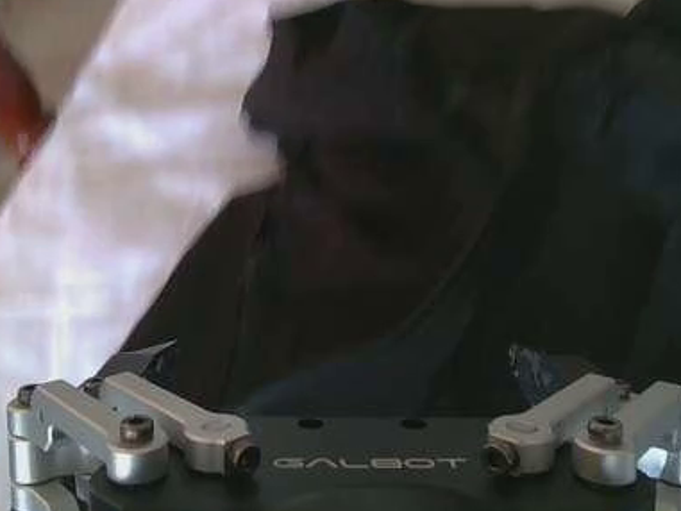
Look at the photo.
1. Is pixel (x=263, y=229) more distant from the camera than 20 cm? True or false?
True
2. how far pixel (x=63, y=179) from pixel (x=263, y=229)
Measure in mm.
About 258 mm
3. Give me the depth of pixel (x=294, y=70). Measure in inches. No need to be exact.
About 20 in
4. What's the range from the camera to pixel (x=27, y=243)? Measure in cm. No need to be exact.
About 56 cm
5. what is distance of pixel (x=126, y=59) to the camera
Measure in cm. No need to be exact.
About 69 cm
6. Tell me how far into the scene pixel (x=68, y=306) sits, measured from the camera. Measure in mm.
About 502 mm
